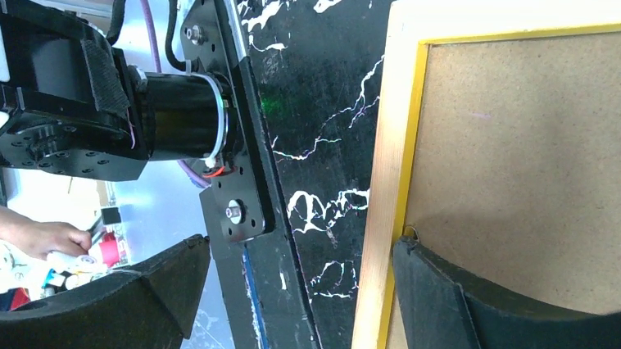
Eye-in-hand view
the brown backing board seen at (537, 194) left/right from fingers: Right 0.079 m
